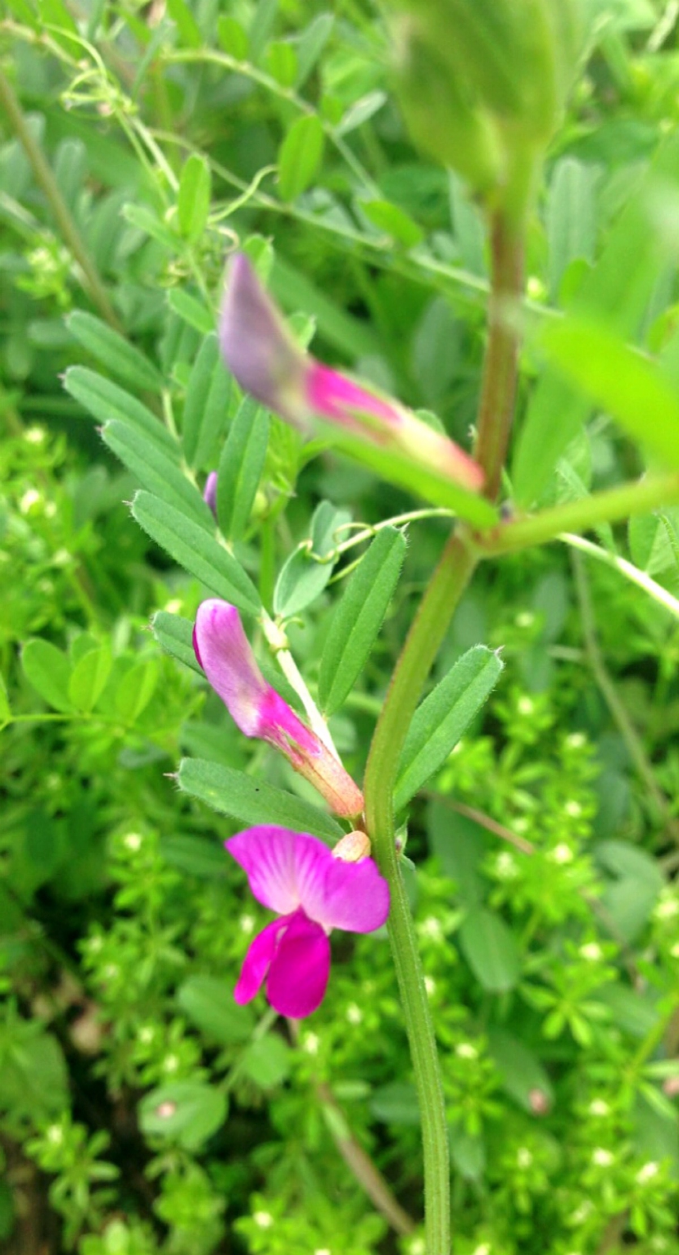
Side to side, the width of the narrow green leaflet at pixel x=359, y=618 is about 0.5 centimeters.
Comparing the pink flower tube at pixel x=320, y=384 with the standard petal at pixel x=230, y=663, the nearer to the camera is the pink flower tube.
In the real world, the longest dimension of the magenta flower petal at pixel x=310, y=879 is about 1.5 centimeters.
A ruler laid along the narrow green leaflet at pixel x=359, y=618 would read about 1.9 centimeters.
